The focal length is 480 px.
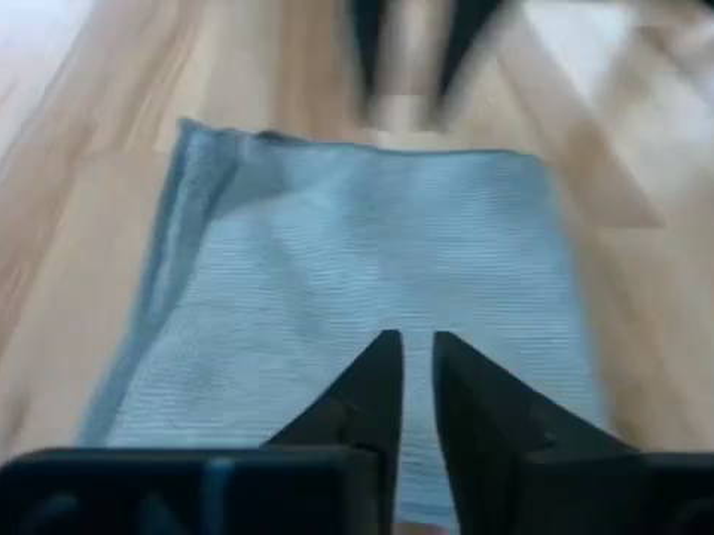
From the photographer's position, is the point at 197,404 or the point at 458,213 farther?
the point at 458,213

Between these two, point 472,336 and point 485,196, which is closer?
point 472,336

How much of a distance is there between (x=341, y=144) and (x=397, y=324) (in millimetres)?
105

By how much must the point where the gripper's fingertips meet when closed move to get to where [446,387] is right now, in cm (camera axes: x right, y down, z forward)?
(0.1, 0.2, -2.3)

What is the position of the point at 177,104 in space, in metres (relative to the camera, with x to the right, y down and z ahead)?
(-0.090, -0.082, 0.248)

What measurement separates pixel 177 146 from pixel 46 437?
135mm

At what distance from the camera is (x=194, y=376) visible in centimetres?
15.6

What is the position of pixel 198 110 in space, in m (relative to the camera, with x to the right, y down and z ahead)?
(-0.079, -0.079, 0.246)

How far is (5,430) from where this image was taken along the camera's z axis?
5.59 inches

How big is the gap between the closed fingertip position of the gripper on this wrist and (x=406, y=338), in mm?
63

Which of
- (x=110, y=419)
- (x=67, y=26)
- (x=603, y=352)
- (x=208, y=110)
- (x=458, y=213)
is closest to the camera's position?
(x=110, y=419)

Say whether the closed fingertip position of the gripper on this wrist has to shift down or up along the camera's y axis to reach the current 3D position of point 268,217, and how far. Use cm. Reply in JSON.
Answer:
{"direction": "up", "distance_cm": 4.1}

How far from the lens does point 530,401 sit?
0.07 meters

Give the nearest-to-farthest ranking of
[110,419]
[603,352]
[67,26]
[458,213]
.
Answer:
[110,419] → [603,352] → [458,213] → [67,26]

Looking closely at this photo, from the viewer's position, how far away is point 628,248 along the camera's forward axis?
20.9 centimetres

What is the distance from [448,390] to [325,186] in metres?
0.15

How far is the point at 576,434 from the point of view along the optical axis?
0.06m

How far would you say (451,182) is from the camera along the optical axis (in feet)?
0.74

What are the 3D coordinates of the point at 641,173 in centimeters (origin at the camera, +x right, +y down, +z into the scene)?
(15.0, -5.0, 24.5)

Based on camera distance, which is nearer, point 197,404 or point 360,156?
point 197,404

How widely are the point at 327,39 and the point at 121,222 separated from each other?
0.598ft

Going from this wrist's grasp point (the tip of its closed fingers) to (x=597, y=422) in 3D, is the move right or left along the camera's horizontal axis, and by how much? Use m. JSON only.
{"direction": "right", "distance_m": 0.064}

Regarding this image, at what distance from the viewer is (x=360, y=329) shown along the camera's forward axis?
0.17m

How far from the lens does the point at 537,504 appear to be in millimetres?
52

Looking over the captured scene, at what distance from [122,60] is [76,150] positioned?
7.9 centimetres

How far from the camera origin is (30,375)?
0.501 feet

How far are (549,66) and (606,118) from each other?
0.06 meters
